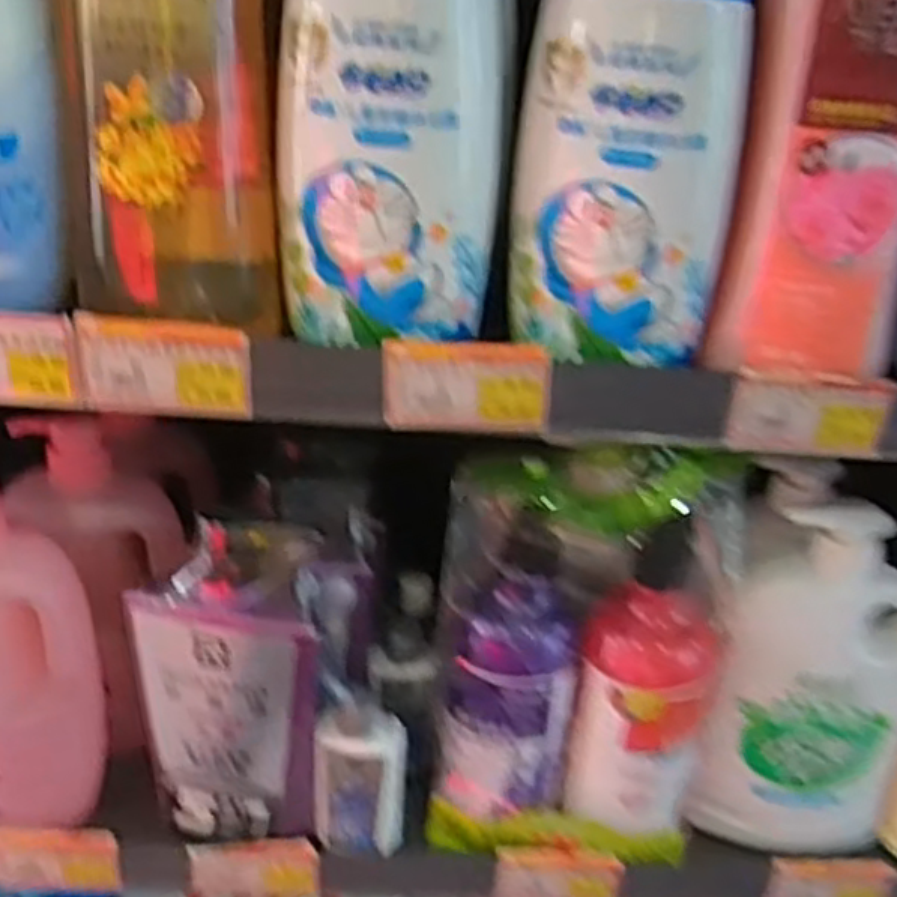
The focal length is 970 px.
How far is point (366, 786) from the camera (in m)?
0.55
